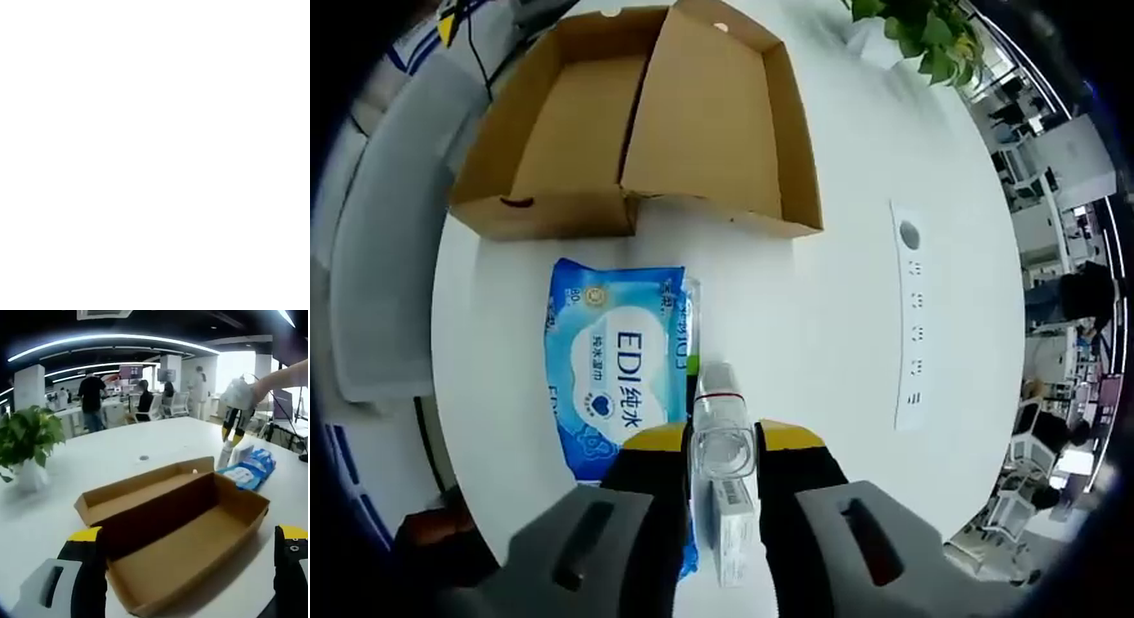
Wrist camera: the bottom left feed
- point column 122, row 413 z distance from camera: 3.03 m
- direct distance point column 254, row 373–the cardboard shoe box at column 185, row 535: 5.36 m
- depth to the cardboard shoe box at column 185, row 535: 0.29 m
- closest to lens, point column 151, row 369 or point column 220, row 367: Point column 220, row 367
